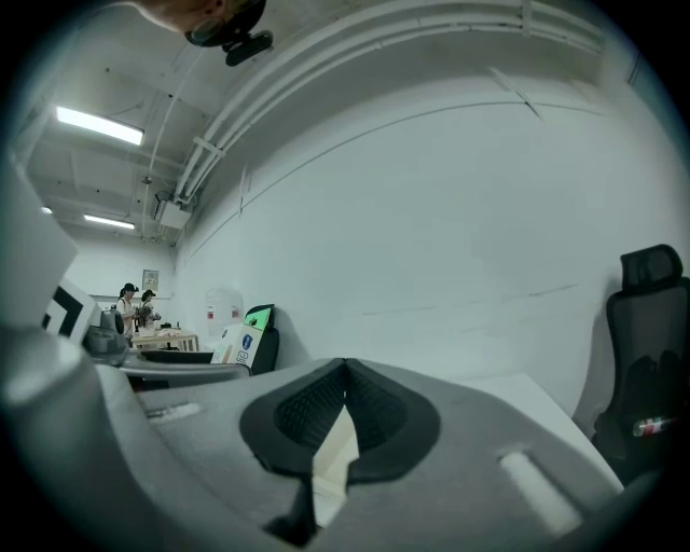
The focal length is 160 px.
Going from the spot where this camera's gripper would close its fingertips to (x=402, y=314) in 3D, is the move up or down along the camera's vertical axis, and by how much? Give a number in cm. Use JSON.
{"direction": "down", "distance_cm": 11.3}

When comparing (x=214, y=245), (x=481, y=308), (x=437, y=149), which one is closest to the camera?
(x=481, y=308)

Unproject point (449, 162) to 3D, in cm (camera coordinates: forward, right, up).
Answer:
(62.4, 49.6, 55.6)

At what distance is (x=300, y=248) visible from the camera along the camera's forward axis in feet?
3.216

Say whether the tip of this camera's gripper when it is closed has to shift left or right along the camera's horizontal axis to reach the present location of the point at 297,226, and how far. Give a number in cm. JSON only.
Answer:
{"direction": "left", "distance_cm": 32.3}

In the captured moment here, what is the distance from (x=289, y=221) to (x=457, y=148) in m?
1.092

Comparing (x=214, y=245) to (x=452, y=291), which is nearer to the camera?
(x=452, y=291)

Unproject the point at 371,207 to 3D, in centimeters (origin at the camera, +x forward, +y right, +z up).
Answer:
(79.0, 12.2, 34.9)

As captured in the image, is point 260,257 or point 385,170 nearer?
point 385,170

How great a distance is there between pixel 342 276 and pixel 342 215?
0.341 meters

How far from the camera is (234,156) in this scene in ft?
6.239

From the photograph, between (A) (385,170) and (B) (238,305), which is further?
(B) (238,305)

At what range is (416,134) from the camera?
2.319 feet

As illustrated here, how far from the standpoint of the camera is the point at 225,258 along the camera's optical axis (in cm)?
148.6

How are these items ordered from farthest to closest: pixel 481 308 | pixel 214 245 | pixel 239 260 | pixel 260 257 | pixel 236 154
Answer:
pixel 236 154
pixel 214 245
pixel 239 260
pixel 260 257
pixel 481 308

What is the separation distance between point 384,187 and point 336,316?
0.711 meters

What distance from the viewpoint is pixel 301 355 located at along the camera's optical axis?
90.2 centimetres

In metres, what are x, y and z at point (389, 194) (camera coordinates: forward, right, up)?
(0.752, 0.211, 0.407)

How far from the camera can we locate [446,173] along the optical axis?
629 mm

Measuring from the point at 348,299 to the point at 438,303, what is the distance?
0.409m

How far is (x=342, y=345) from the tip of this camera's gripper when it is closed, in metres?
0.744

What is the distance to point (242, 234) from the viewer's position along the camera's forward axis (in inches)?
53.70

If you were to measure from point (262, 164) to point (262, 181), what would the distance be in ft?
0.953

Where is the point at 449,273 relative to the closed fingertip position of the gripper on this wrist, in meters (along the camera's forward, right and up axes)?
(0.497, 0.422, 0.064)

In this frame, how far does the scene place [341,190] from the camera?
0.888 metres

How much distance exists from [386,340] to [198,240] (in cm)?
312.0

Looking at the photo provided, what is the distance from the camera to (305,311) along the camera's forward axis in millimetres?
913
